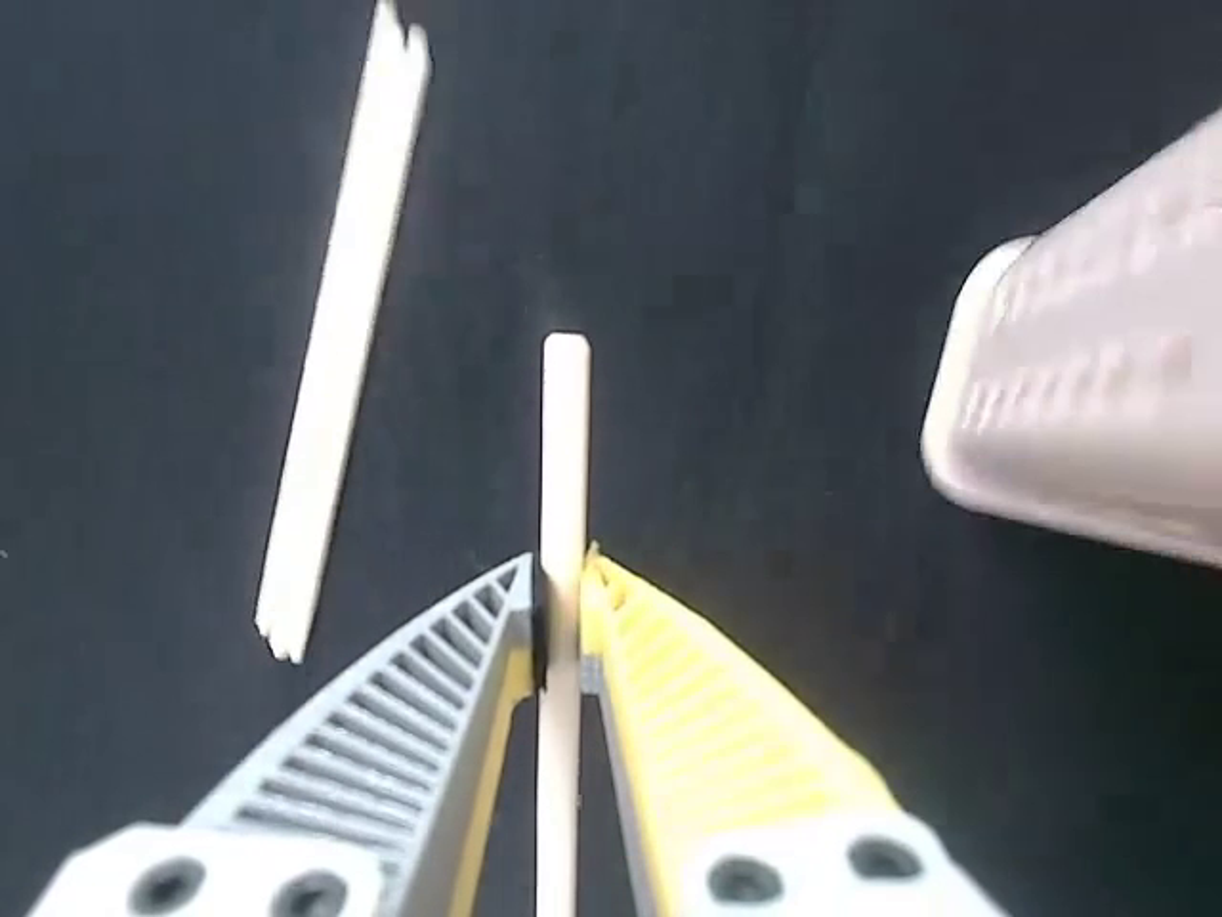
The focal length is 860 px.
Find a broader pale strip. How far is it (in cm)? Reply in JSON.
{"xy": [379, 142], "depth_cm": 27.2}
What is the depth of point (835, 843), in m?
0.075
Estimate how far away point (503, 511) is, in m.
0.270
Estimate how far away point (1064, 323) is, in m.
0.185
